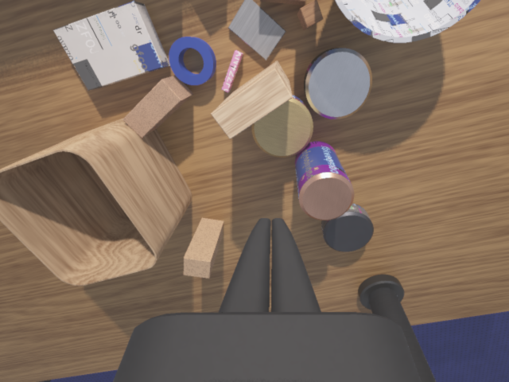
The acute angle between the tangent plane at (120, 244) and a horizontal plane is 90°.
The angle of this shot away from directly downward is 29°.
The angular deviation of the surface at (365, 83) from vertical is 88°.
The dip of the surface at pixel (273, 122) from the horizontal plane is 0°.
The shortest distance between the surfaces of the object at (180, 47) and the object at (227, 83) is 18 mm.
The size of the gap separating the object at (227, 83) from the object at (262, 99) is 4 mm.
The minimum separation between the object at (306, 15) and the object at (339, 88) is 33 mm.
